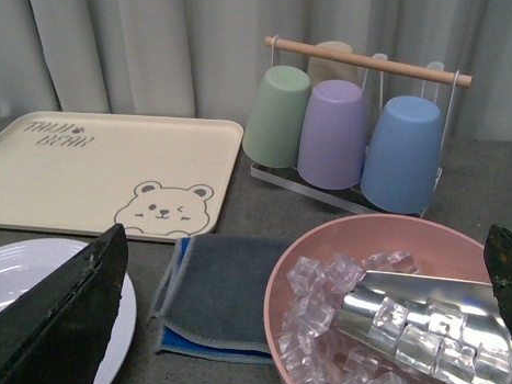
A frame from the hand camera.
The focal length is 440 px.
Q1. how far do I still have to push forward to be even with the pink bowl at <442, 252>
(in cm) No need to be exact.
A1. The pink bowl at <442, 252> lies ahead of the gripper tips, along the gripper axis, by 20 cm.

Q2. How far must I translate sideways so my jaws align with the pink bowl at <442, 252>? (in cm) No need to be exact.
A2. The sideways correction needed to align the end effector with the pink bowl at <442, 252> is 15 cm to the right.

